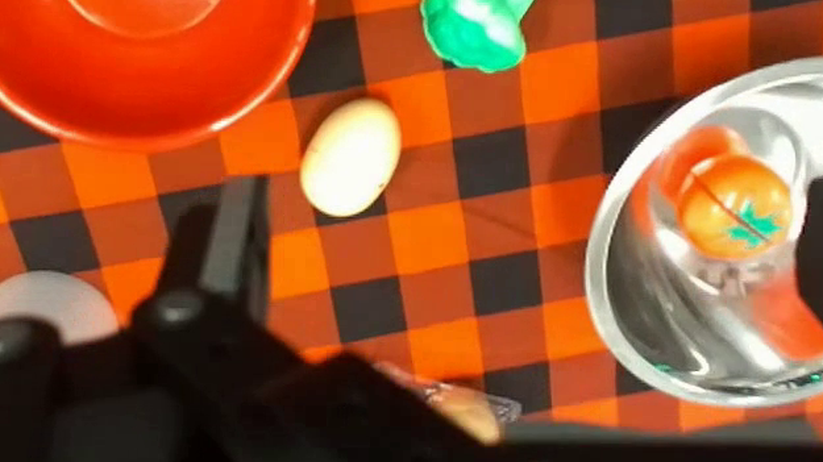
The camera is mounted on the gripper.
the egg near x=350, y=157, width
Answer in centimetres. 4.3 centimeters
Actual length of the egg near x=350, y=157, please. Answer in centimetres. 6.3 centimeters
